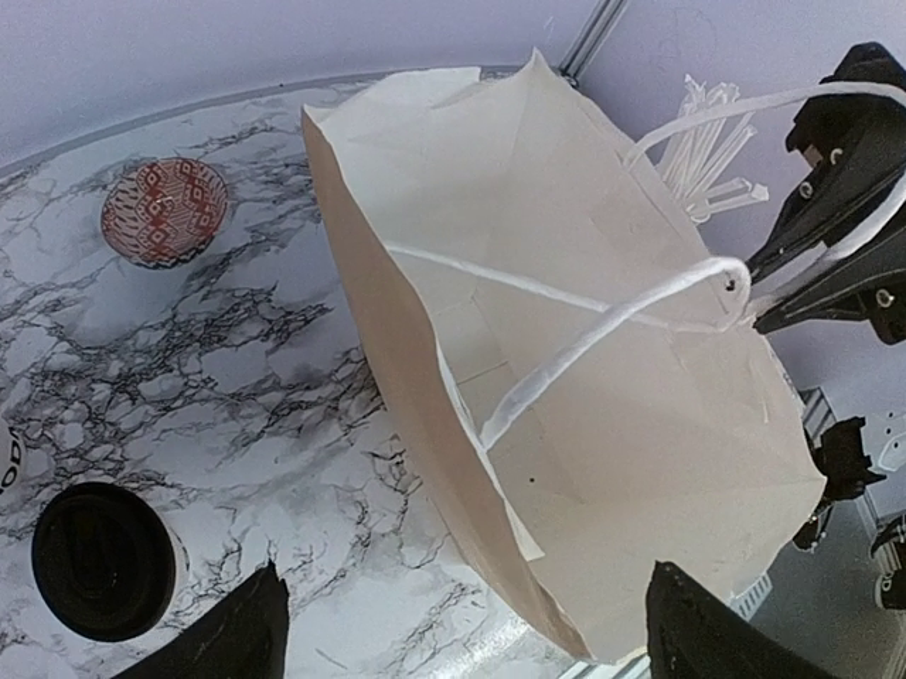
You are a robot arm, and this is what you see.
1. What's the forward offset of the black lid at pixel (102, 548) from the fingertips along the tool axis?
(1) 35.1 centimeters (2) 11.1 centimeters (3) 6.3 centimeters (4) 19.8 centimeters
3
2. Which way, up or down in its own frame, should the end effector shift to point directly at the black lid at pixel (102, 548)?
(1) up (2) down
2
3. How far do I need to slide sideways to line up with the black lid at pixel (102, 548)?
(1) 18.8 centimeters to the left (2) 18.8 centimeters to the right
1
